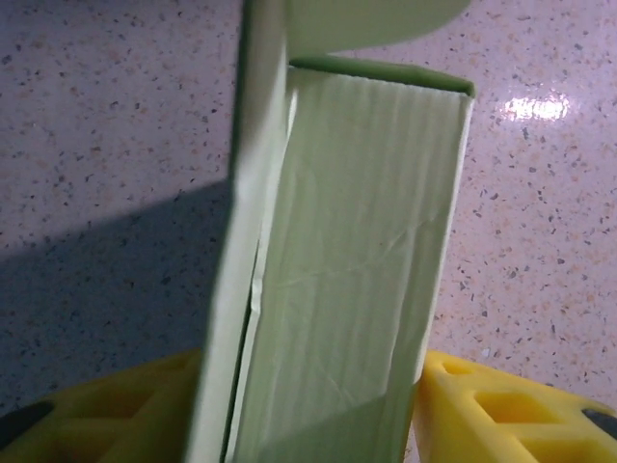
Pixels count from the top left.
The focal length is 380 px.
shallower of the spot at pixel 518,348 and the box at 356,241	The box at 356,241.
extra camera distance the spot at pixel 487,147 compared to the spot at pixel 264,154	0.108 m.
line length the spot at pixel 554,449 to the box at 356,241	0.045 m.
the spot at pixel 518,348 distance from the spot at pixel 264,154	0.174 m.
